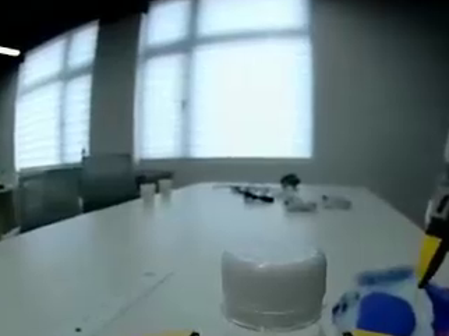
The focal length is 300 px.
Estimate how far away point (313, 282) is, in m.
0.084
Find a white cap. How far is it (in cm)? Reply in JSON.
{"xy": [274, 290], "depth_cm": 8.1}
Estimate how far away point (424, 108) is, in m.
2.153
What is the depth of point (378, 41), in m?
2.139
